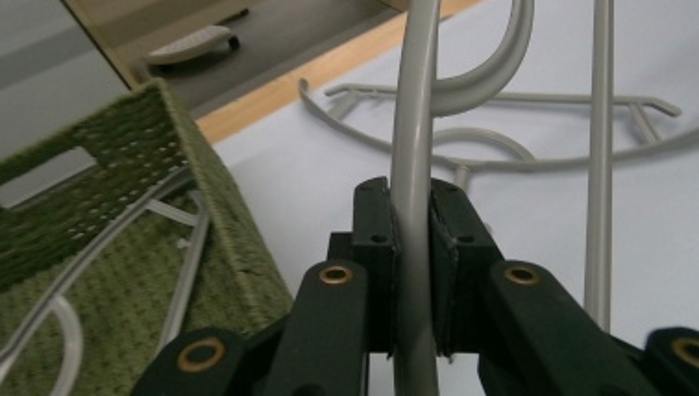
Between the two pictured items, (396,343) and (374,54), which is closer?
(396,343)

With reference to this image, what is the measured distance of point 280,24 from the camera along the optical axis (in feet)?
6.35

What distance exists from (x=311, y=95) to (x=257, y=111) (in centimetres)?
7.7

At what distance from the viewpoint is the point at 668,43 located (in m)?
0.41

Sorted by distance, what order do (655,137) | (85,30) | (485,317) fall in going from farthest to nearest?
(85,30) > (655,137) > (485,317)

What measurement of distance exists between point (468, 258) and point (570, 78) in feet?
1.37

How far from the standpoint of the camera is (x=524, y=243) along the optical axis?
0.31 metres

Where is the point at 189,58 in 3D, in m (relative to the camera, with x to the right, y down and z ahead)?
(-0.697, -0.611, 1.760)

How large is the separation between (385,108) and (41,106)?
123.3cm

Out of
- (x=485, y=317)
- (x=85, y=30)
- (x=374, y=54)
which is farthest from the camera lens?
(x=85, y=30)

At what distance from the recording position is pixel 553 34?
0.47 metres

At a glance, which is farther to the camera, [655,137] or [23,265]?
[23,265]

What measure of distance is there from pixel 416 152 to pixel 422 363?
0.158 feet

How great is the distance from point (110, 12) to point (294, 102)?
108.1 centimetres

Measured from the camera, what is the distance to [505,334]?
2.57 inches

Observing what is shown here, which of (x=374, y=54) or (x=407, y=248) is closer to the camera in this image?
(x=407, y=248)

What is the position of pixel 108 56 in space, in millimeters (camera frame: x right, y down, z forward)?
(-754, -443, 1267)

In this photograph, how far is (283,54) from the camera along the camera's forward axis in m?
1.75

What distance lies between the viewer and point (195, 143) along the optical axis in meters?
0.30

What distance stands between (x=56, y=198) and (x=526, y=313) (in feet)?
1.37

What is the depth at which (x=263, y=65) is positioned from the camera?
5.682ft

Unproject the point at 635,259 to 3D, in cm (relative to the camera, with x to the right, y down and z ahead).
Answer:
(20.6, 4.5, 28.0)

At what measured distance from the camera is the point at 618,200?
0.31 metres
